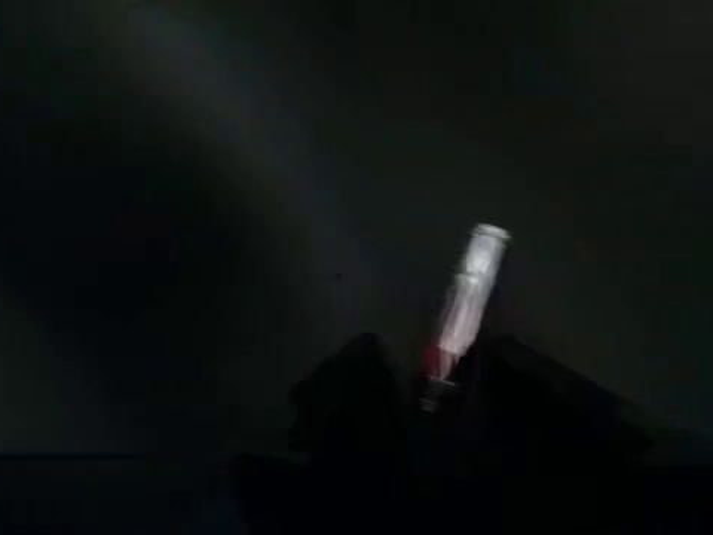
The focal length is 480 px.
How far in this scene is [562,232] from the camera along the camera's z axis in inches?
3.78

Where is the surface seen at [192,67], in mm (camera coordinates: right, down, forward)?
(-43, -52, 128)

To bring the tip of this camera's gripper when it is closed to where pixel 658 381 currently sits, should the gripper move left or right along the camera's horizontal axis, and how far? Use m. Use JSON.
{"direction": "right", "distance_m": 0.039}

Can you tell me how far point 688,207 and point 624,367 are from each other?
0.037 m

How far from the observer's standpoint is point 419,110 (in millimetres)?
111

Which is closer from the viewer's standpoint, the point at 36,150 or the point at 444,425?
the point at 444,425

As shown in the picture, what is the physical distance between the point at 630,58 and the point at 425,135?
0.054 m

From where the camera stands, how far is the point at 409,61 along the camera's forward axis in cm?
12.0

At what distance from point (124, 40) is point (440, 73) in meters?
0.086

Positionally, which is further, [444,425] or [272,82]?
[272,82]

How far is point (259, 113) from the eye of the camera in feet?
0.388

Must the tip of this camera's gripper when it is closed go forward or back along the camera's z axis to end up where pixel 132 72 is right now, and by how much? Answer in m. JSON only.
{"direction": "forward", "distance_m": 0.022}

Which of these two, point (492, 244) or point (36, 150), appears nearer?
point (492, 244)

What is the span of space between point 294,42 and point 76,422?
0.103 m

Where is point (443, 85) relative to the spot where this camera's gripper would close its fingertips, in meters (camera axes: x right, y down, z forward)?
(0.004, -0.064, 0.007)

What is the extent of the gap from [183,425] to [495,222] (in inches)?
3.01

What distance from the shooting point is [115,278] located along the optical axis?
0.368ft

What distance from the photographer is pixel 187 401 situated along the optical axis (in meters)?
0.101

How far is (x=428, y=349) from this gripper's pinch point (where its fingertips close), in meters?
0.018

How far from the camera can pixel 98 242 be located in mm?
116

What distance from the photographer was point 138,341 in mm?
107

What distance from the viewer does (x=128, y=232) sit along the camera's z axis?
0.115 m

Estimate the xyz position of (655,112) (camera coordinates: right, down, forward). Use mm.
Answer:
(66, -34, 102)

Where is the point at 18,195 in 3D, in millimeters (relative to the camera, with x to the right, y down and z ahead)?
(-83, -18, 123)

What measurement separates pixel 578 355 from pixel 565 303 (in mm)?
10
